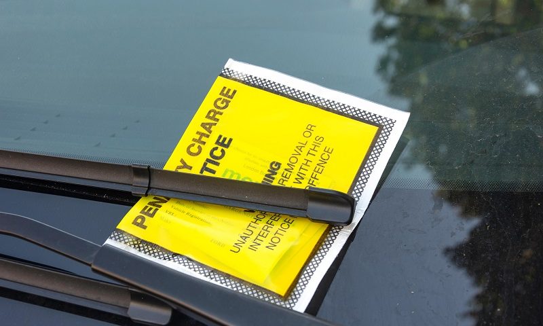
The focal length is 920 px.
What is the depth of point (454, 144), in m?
0.58
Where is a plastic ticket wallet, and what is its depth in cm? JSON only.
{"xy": [273, 155], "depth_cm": 58.7}
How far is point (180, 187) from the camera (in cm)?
57.1
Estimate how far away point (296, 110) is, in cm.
60.4
